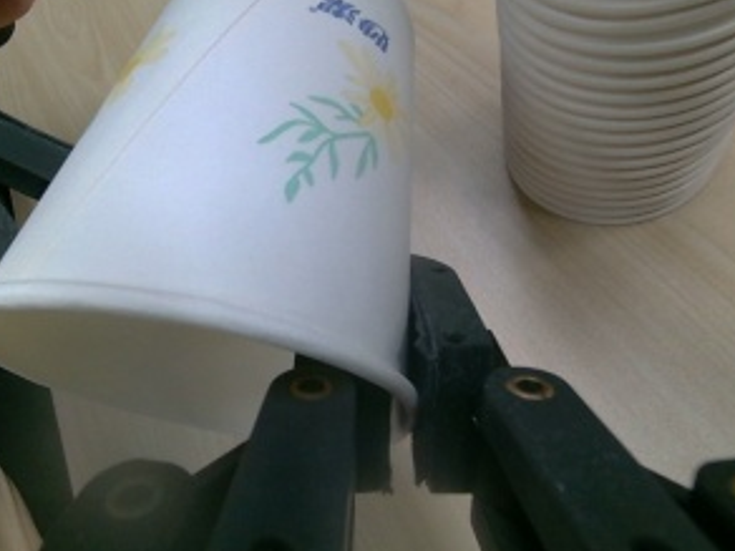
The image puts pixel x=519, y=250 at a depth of 0.196 metres.
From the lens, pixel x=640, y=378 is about 0.167 metres away.
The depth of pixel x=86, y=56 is 0.331 metres.
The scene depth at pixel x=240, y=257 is 0.069 metres.
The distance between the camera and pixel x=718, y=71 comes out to 0.134 metres.
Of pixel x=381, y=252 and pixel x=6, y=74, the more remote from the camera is pixel x=6, y=74.
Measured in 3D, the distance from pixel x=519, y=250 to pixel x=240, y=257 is 0.145 metres.
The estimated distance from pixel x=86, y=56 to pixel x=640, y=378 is 0.349 metres.
